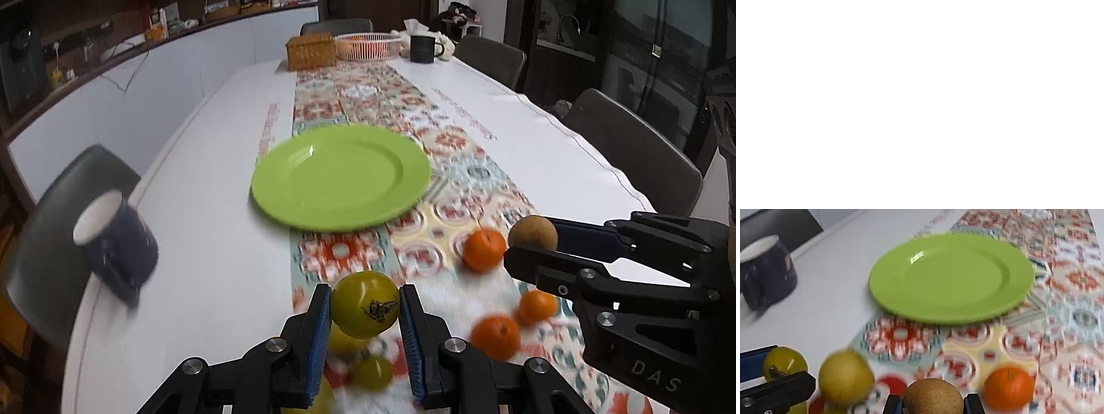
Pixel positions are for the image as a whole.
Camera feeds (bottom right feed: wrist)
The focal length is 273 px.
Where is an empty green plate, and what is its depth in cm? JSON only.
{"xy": [952, 278], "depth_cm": 35.9}
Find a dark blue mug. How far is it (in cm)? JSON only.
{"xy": [768, 275], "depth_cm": 33.6}
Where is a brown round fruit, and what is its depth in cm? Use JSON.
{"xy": [934, 407], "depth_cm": 10.3}
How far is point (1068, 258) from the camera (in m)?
0.393
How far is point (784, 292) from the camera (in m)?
0.368
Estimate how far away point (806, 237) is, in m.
0.567
